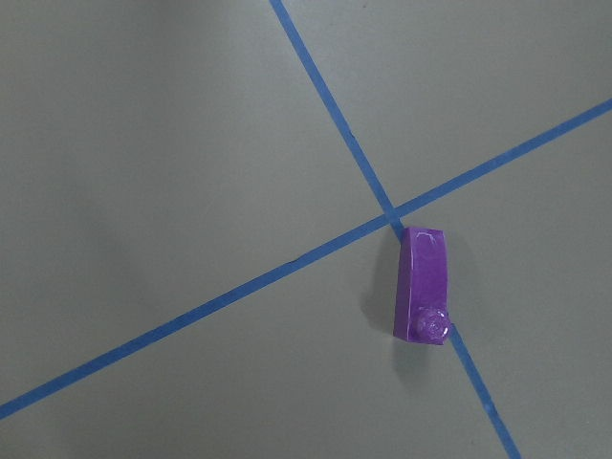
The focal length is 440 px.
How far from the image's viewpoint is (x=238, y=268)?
38.3 cm

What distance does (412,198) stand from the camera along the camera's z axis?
1.322 ft

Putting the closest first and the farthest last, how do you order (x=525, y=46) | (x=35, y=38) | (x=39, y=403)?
(x=39, y=403), (x=35, y=38), (x=525, y=46)

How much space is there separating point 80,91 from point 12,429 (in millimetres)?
287

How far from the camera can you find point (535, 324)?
0.399 meters

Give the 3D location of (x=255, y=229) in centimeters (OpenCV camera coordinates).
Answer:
(-4.4, -0.3, 38.8)

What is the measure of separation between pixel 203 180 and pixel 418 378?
0.833ft

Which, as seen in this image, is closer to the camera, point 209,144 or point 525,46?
point 209,144

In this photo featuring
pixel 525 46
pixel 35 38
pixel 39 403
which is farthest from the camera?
pixel 525 46

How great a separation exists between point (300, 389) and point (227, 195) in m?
0.178

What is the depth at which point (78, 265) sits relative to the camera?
1.222 feet

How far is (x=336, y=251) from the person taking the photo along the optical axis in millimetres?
392

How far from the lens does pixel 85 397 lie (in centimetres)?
36.1

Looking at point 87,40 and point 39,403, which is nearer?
point 39,403

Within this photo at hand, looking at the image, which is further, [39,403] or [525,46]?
[525,46]

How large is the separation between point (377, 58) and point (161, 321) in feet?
1.002

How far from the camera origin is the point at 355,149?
0.404m

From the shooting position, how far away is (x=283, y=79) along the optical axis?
1.330ft

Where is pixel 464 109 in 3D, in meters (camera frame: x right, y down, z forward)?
(0.148, -0.115, 0.416)

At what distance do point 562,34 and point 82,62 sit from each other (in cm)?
45.3

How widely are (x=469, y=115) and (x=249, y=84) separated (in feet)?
0.678

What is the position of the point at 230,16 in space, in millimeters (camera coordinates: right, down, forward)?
(-69, -198, 408)

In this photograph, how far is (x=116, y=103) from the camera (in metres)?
0.390
